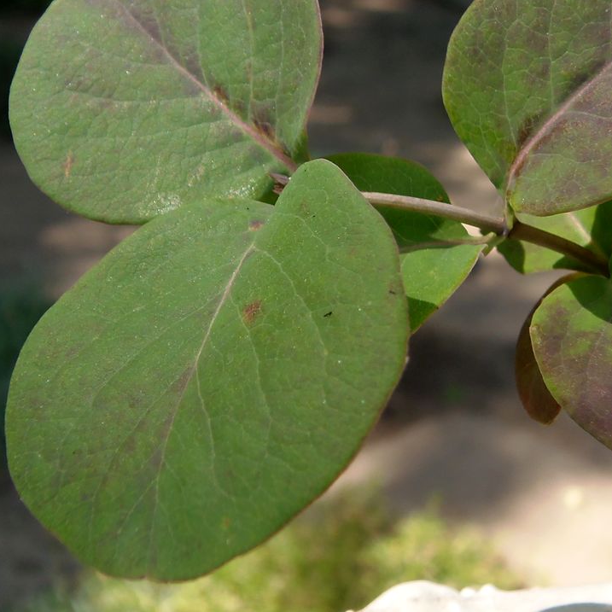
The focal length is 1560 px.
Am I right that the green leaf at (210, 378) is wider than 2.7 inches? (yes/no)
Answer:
No
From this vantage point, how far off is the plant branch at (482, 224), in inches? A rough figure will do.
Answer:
8 inches
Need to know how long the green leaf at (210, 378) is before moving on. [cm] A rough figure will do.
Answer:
5 centimeters
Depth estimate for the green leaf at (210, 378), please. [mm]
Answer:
179 millimeters
